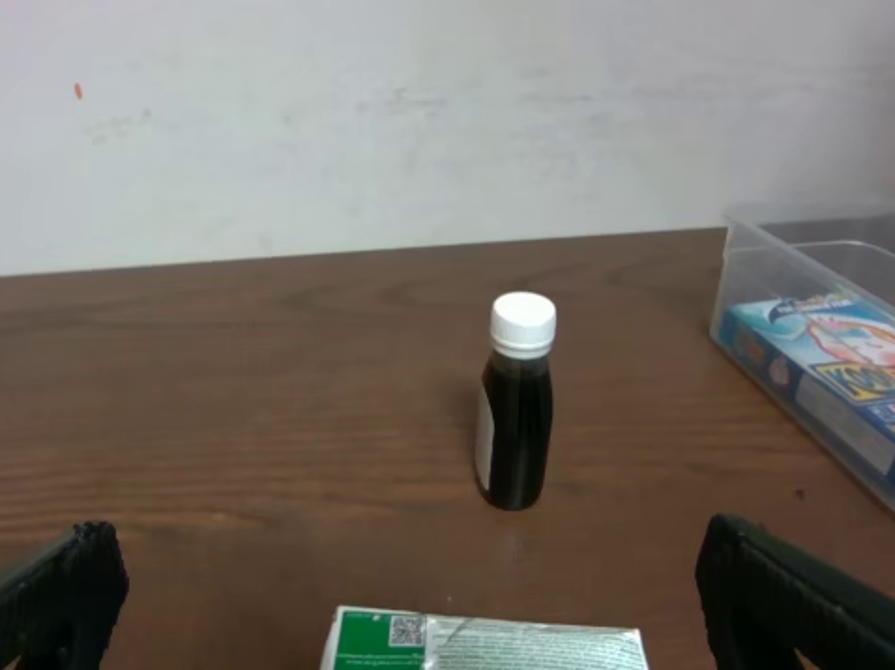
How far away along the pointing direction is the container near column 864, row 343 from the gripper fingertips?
Around 8.6 inches to go.
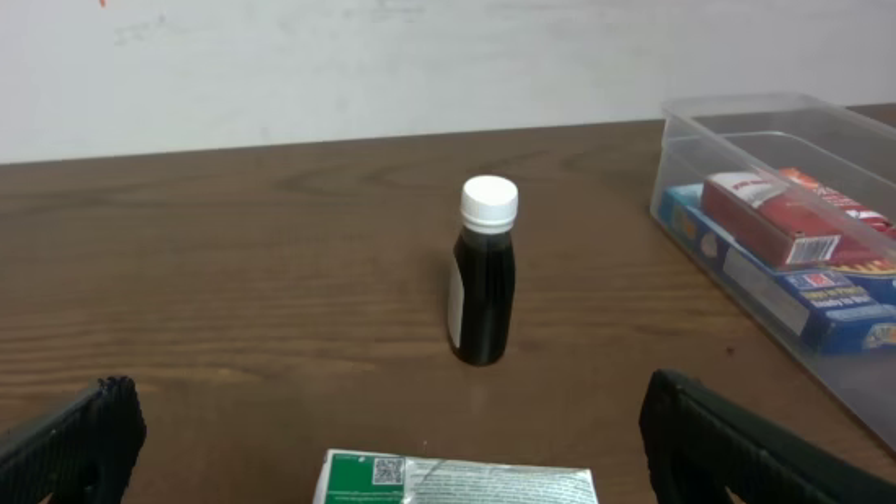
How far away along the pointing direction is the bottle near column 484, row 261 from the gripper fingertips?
Around 7.0 inches to go.
